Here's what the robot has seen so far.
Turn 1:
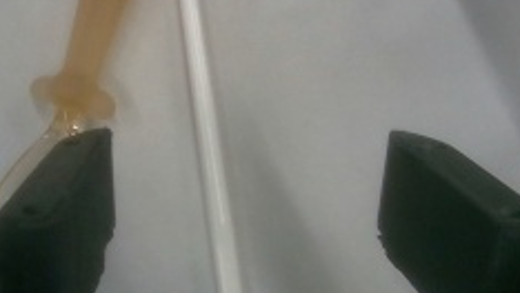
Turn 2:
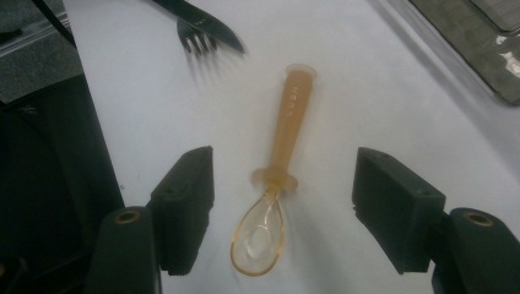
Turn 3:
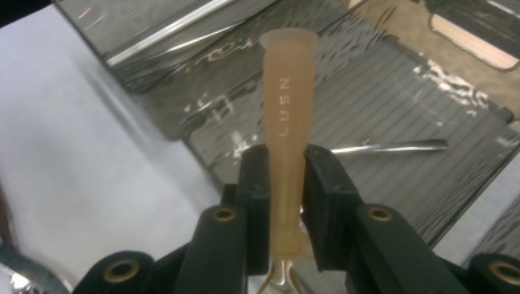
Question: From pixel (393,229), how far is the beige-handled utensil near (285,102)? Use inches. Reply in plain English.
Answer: It comes to 1.7 inches.

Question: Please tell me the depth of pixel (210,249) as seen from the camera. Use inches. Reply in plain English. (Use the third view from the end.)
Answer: 6.1 inches.

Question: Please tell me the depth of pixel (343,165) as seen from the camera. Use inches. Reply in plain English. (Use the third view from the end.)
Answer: Its depth is about 6.3 inches.

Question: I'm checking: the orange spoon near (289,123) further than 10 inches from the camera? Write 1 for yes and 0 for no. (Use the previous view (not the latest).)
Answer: 0

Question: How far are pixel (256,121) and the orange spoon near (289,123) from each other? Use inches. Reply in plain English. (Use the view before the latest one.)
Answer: ~1.0 inches

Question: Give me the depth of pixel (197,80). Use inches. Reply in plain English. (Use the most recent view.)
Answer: Maybe 9.2 inches.

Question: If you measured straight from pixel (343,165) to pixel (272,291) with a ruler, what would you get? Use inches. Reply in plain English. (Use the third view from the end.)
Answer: ~1.8 inches

